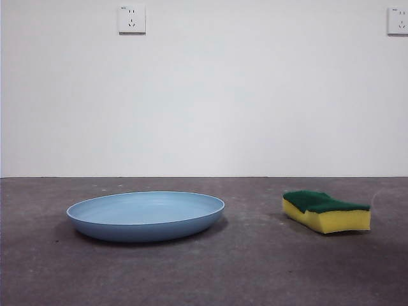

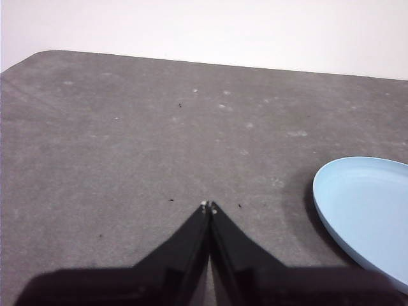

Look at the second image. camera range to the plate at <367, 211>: 32 centimetres
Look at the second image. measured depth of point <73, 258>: 24 centimetres
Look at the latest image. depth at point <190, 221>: 11 centimetres
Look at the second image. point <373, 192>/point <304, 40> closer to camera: Point <373, 192>
